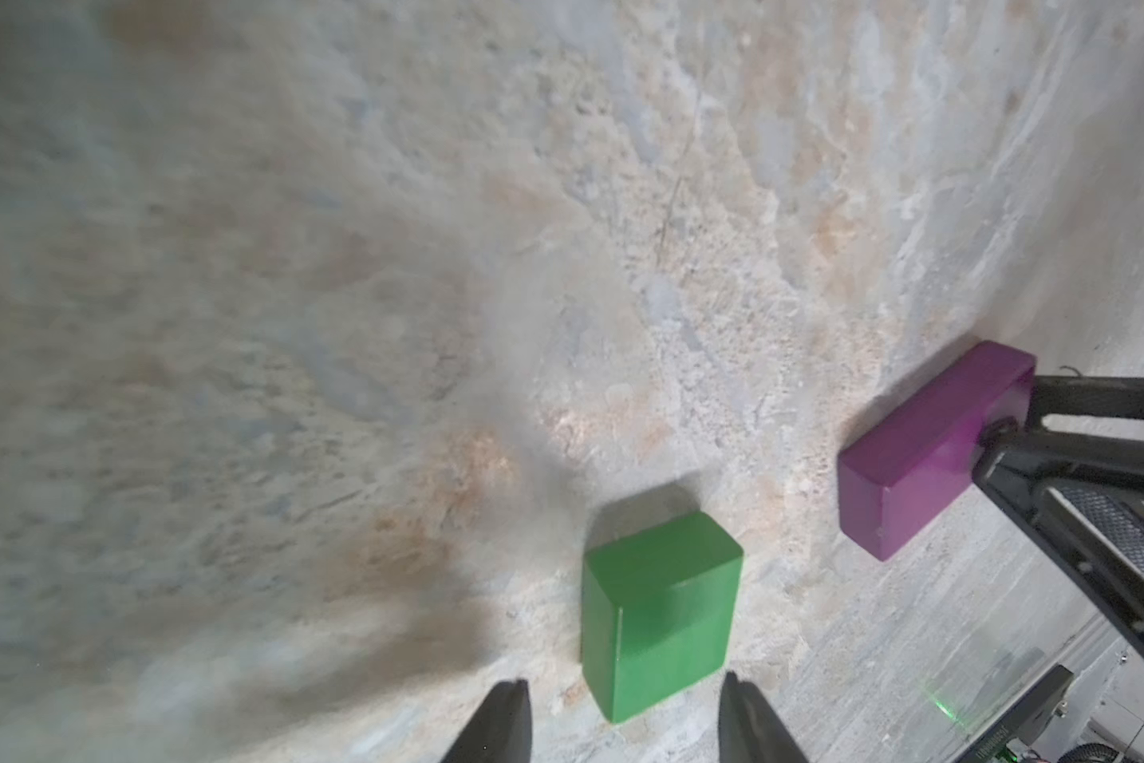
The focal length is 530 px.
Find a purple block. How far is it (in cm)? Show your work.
Location: (906, 468)
Endpoints: (840, 526), (1034, 357)
Size in pixels = √((1034 − 840)² + (526 − 357)²) = 257 px
True size ≈ 6.7 cm
Depth = focal length × true size / size in pixels = 530 × 6.7 / 257 = 13.8 cm
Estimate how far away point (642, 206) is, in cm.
7.8
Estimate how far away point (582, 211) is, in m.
0.073
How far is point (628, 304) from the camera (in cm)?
8.3
